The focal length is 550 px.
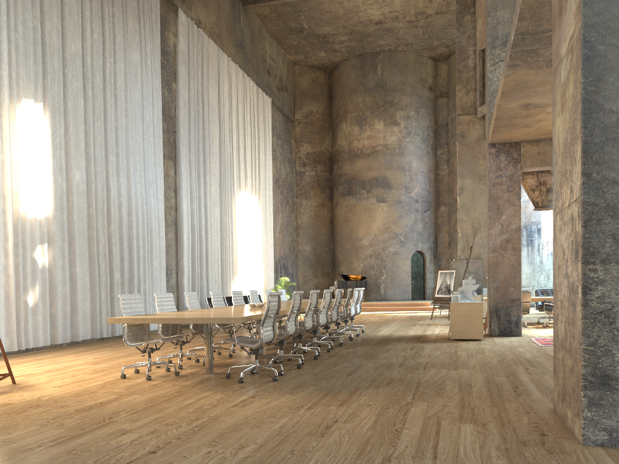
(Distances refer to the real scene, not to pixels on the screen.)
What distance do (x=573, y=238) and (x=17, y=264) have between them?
871 cm

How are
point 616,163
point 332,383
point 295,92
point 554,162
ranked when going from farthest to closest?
point 295,92, point 332,383, point 554,162, point 616,163

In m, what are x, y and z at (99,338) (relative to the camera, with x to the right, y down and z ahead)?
(-4.47, 2.26, 11.47)

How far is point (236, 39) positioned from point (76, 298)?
1262 cm

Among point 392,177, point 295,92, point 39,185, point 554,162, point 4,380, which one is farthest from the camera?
point 295,92

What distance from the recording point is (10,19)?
31.9ft

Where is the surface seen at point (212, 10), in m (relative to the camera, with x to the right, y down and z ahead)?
(-3.06, -6.89, 18.34)

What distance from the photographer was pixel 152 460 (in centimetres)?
330

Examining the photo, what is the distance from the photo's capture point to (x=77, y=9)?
37.8 feet

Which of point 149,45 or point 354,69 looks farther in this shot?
point 354,69

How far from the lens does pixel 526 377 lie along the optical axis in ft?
20.0

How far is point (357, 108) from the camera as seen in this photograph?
26152 mm

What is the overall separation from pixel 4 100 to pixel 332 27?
16535 millimetres

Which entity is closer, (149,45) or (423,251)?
(149,45)

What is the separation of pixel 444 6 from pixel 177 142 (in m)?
12.5

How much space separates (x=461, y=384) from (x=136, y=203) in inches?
373

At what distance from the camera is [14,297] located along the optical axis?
9106 millimetres

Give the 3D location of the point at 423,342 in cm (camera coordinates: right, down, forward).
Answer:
(211, 204, 1000)

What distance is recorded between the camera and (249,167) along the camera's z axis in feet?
66.7

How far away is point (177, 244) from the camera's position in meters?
15.1

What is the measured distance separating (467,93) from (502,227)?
28.4 ft

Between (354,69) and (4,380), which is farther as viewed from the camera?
(354,69)

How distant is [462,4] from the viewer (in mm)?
18773
